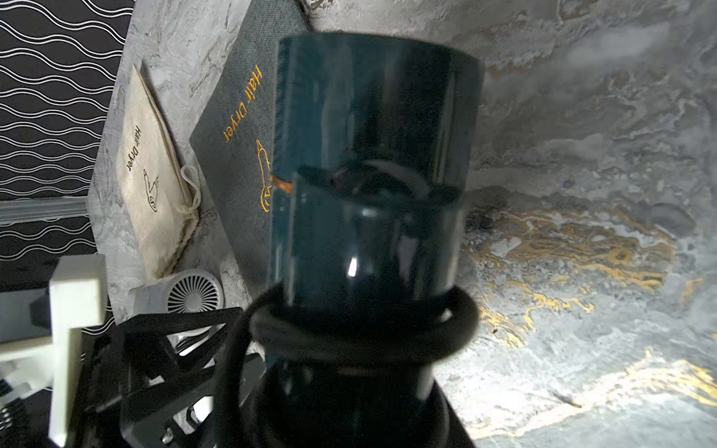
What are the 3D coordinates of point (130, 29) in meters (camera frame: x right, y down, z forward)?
(-0.352, -0.280, 0.490)

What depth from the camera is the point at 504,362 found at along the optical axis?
0.619 feet

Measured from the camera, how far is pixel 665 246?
139mm

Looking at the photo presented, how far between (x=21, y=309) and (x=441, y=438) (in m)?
0.21

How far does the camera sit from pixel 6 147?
0.62 metres

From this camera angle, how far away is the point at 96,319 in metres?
0.18

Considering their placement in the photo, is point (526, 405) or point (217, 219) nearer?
point (526, 405)

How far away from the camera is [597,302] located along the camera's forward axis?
15.7cm

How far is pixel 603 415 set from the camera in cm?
16.2

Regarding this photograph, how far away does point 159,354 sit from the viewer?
0.23 m

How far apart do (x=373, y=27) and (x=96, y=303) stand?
0.23 m

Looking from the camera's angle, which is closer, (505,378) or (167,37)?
(505,378)

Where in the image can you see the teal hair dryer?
(371, 152)

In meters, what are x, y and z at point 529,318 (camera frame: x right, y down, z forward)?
(0.090, 0.046, 0.177)

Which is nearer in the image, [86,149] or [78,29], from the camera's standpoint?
[78,29]

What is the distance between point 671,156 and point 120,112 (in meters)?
0.70

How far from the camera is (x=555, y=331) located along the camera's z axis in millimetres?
170

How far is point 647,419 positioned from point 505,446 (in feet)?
0.24
